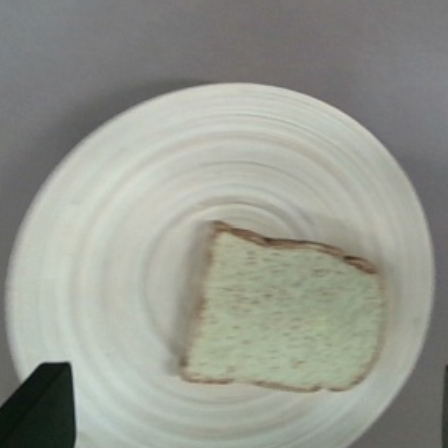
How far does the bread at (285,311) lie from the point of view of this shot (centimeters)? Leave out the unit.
46.9
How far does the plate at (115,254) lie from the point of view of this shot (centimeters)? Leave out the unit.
44.6
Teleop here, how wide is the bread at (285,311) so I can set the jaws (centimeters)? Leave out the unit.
14.2
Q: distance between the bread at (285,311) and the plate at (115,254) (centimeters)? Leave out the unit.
13.1
